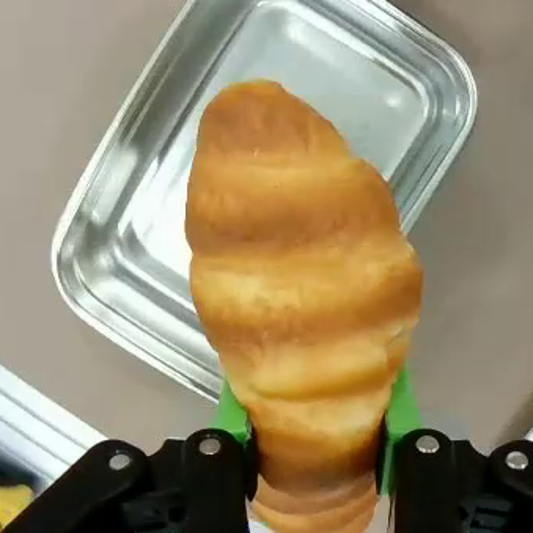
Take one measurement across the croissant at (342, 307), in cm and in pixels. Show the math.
Real size ≈ 4.4 cm
Opposite edges: (206, 337), (422, 291)
Size in pixels = sqrt((422 - 206)^2 + (337 - 291)^2) = 221 px
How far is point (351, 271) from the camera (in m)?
0.10
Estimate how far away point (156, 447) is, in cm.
31.1
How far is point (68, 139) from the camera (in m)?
0.28
